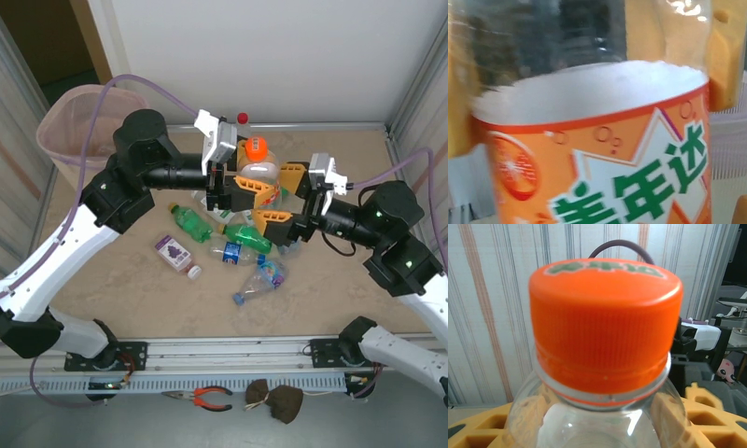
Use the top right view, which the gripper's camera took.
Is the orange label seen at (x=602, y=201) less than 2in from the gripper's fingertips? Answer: Yes
